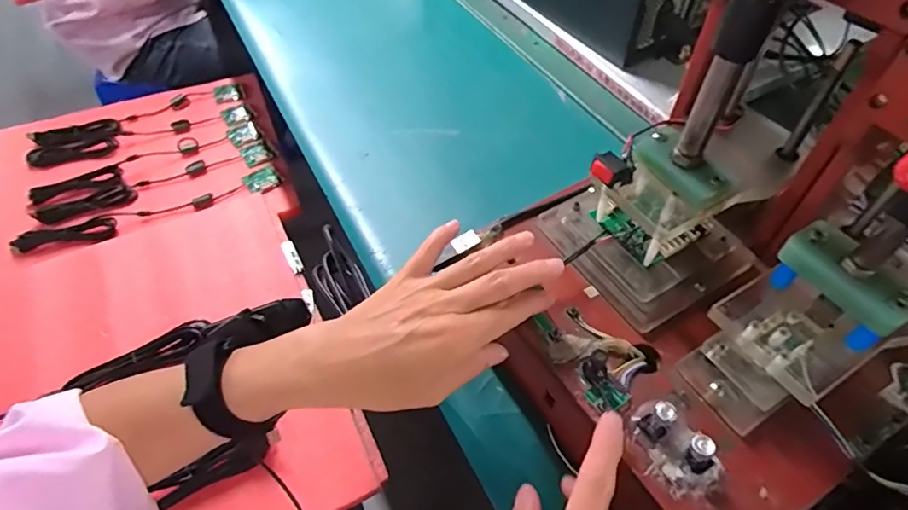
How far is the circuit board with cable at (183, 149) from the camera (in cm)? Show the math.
Edge pixels: (30, 205), (258, 129)
True size ≈ 43.4 cm
Size in the image = sqrt((258 - 30)^2 + (205 - 129)^2) = 240 px
Focal length ≈ 510 px
Distance from the camera = focal length * true size / size in the image = 510 * 43.4 / 240 = 92.2 cm
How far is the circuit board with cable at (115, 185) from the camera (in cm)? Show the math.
Edge pixels: (30, 213), (262, 141)
True size ≈ 42.2 cm
Size in the image = sqrt((262 - 30)^2 + (213 - 141)^2) = 243 px
Distance from the camera = focal length * true size / size in the image = 510 * 42.2 / 243 = 88.6 cm
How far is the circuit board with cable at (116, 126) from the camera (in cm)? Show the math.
Edge pixels: (36, 145), (242, 91)
True size ≈ 41.7 cm
Size in the image = sqrt((242 - 36)^2 + (145 - 91)^2) = 213 px
Distance from the camera = focal length * true size / size in the image = 510 * 41.7 / 213 = 99.8 cm
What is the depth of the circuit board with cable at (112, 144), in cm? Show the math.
Edge pixels: (25, 161), (213, 144)
True size ≈ 35.7 cm
Size in the image = sqrt((213 - 25)^2 + (161 - 144)^2) = 189 px
Distance from the camera = focal length * true size / size in the image = 510 * 35.7 / 189 = 96.3 cm
